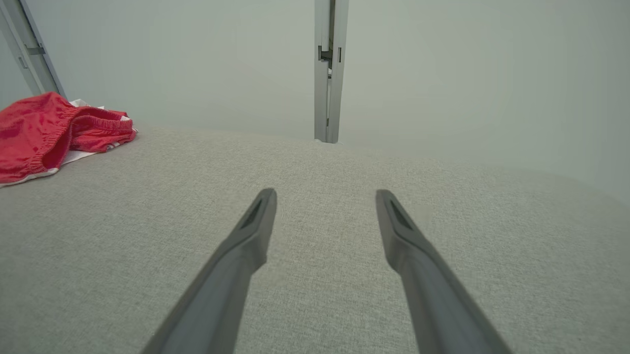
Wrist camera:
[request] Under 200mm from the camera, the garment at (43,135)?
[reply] no
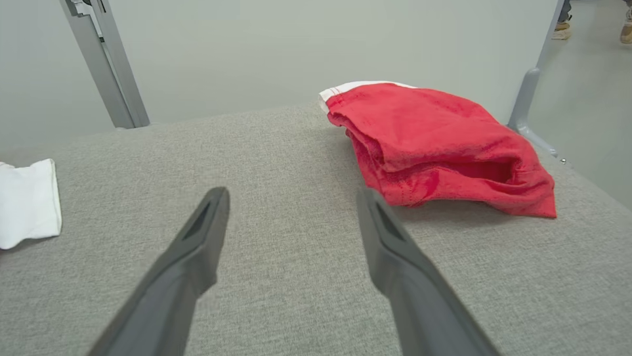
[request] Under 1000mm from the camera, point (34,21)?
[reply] yes
